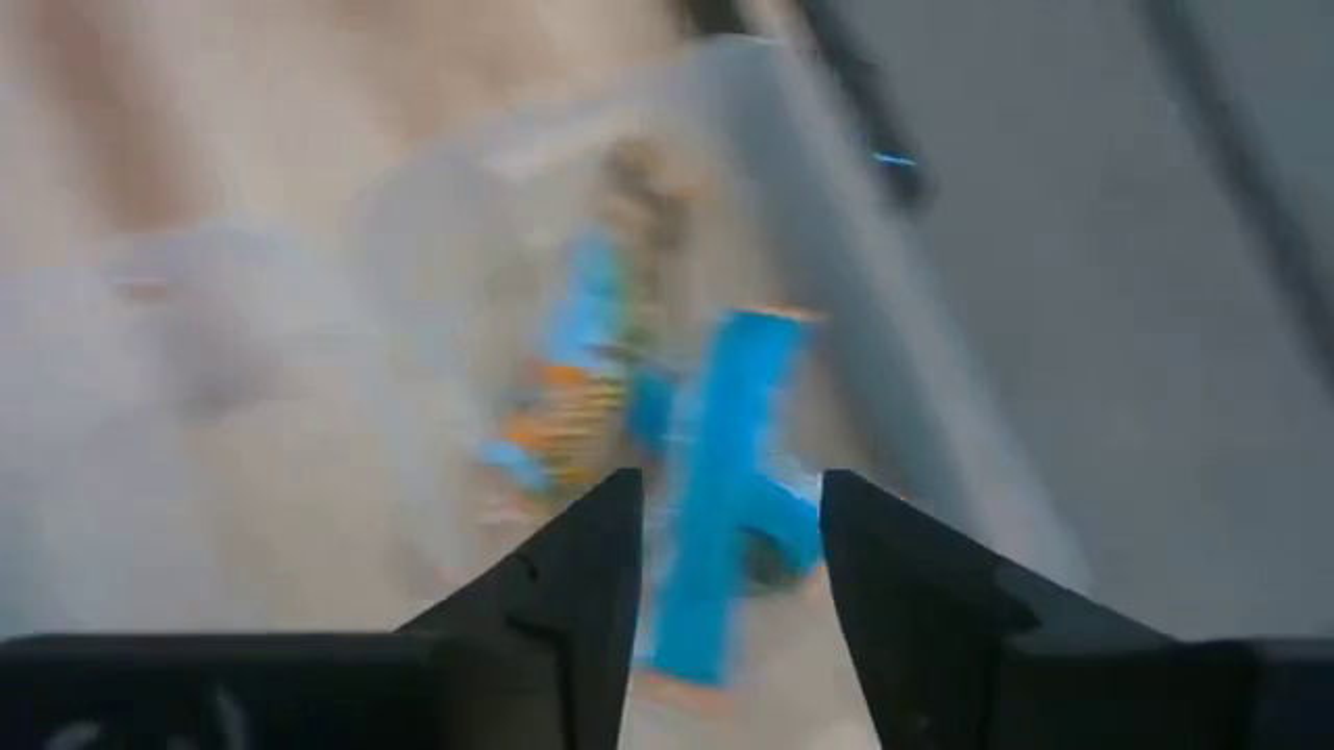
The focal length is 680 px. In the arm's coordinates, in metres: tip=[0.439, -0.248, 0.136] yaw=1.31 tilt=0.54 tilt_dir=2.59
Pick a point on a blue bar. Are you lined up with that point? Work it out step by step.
Blue bar: pixel (718, 490)
Going straight down, the gripper lands at: (628, 486)
Offset right in the image ≈ 0.023 m
Offset up in the image ≈ -0.001 m
Image right, in the arm's axes = (cos(yaw), sin(yaw)) = (cos(1.31), sin(1.31)) = (0.258, 0.966)
Image up, in the arm's axes = (-sin(yaw), cos(yaw)) = (-0.966, 0.258)
Move = offset right × image right + offset up × image up = 0.023 × (0.258, 0.966) + (-0.001) × (-0.966, 0.258) = (0.007, 0.022) m
New position = tip + move = (0.439, -0.248) + (0.007, 0.022) = (0.446, -0.226) m
Distance to move = √(0.007² + 0.022²) = 0.023 m
Lined up (within 0.02 m)? 0.023 ≥ 0.02, so no
